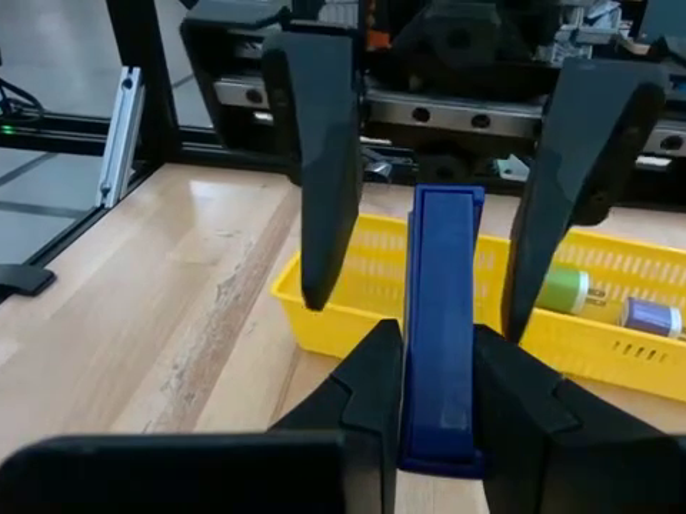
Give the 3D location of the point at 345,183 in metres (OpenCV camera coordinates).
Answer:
(0.001, -0.020, 0.126)

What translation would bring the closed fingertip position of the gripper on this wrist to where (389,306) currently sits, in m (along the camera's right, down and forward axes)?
(0.017, 0.020, 0.256)

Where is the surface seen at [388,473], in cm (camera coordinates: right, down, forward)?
(0.6, 2.9, 6.1)

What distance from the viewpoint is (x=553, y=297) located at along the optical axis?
1.099 ft

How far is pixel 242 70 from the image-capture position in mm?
165

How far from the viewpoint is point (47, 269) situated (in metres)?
0.396

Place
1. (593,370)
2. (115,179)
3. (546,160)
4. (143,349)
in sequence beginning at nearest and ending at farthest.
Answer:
(546,160), (593,370), (143,349), (115,179)

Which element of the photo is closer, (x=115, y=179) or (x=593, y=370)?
(x=593, y=370)

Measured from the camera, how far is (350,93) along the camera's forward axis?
135 millimetres

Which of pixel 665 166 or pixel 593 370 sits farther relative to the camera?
pixel 593 370

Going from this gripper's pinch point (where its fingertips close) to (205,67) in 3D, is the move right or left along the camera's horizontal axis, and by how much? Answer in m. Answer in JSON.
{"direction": "left", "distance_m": 0.067}

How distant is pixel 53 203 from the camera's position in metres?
0.511

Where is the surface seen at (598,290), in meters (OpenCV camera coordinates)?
(0.199, 0.026, 0.343)

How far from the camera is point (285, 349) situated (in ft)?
1.058

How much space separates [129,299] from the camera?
366 millimetres

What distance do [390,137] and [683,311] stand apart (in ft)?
0.986

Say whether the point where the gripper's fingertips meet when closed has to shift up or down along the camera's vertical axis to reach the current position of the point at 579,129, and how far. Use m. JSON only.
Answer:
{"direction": "up", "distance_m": 0.054}

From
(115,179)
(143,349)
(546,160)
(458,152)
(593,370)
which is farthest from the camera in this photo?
(115,179)

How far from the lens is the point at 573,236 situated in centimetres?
34.9

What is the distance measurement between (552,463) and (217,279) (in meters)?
0.354

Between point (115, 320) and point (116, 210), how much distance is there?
0.166 metres

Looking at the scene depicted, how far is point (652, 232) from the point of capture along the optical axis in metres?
0.447

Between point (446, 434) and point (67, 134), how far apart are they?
2.090ft

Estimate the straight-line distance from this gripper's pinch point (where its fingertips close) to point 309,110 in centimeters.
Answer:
7.3

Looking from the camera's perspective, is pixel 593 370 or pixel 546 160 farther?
pixel 593 370

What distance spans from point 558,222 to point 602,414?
0.064 m

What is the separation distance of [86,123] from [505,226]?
1.719 feet
